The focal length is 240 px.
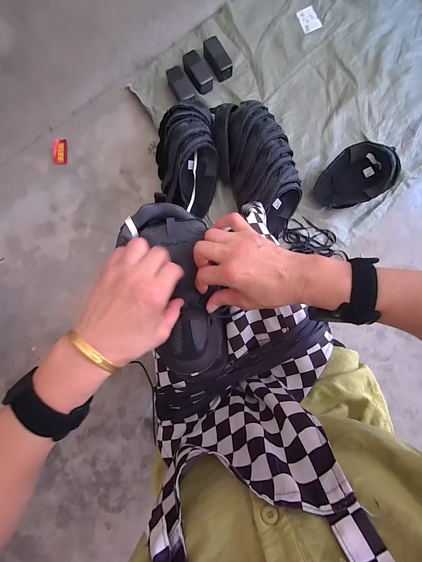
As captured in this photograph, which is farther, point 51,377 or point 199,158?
point 199,158

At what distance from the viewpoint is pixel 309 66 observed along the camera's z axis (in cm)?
87.3

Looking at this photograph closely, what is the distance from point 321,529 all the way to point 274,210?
74.9cm

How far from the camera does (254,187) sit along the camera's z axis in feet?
2.410

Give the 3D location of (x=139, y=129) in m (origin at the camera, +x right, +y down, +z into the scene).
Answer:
(-0.257, -0.547, 0.870)

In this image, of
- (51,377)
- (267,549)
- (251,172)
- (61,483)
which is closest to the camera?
(267,549)

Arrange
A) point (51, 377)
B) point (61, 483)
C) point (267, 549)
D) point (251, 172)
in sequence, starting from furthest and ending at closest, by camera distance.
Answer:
point (61, 483) → point (251, 172) → point (51, 377) → point (267, 549)

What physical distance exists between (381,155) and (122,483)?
4.386 ft

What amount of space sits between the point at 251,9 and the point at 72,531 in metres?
1.898

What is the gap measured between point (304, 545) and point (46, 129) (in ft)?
4.009

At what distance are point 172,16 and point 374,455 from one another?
1273mm

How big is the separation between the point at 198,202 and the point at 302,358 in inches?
24.41

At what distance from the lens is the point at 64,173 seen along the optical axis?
2.886 ft

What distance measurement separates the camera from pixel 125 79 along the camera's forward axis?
87.1 centimetres

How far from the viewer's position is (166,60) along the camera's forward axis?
0.892 meters

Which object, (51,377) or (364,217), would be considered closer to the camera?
(51,377)

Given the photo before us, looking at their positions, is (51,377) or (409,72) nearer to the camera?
(51,377)

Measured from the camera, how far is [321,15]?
897mm

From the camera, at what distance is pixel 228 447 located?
274 millimetres

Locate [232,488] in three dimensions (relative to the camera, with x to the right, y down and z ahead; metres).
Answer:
(0.020, 0.191, 0.222)

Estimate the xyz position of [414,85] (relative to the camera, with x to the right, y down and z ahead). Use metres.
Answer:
(0.725, -0.699, 0.860)

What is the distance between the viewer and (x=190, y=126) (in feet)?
2.338

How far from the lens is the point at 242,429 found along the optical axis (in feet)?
0.919
